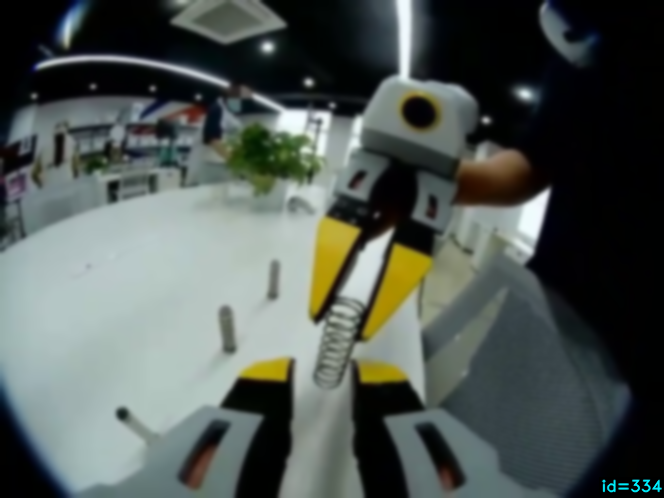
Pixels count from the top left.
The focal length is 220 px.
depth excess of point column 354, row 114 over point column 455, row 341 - 164.3 in.
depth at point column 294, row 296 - 12.9 in.
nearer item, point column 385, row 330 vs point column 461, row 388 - Point column 461, row 388.
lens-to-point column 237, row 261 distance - 15.4 in.
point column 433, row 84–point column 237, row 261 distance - 15.7 in.
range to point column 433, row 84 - 4.0 in.
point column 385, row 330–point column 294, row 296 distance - 5.7 in.
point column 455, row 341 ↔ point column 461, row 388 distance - 3.1 in.
